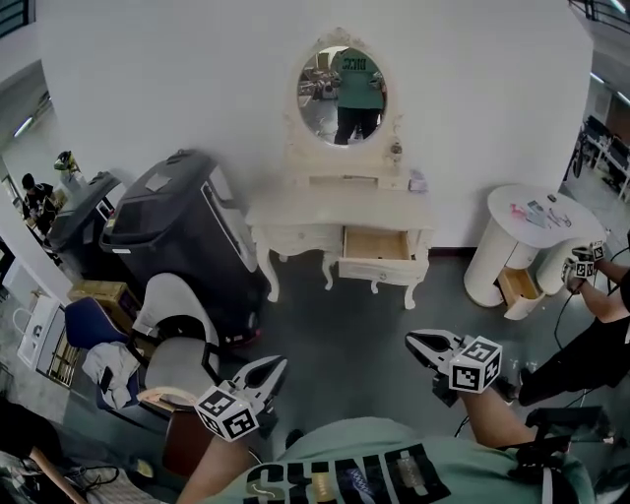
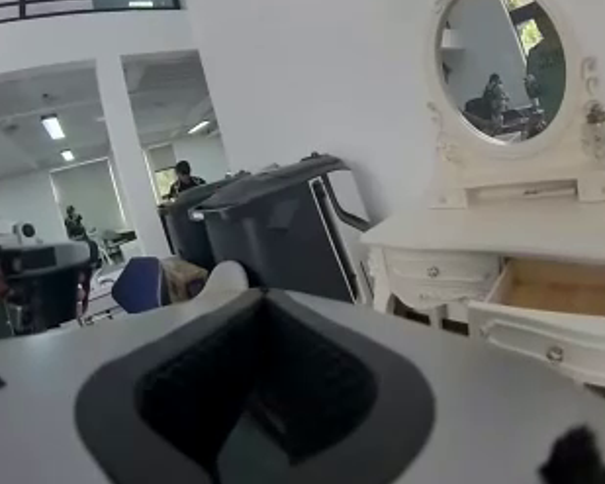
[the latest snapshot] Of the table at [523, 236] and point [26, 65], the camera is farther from point [26, 65].
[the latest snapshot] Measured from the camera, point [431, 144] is 3.9 ft away.
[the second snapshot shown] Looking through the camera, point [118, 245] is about 16.7 ft away.
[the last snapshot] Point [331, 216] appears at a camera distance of 4.1 ft.
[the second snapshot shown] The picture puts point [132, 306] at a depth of 4.6 ft.
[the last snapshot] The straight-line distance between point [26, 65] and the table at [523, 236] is 10.4 ft.
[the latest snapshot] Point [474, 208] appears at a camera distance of 3.5 ft.
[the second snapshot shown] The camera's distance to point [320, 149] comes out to 5.5 ft.
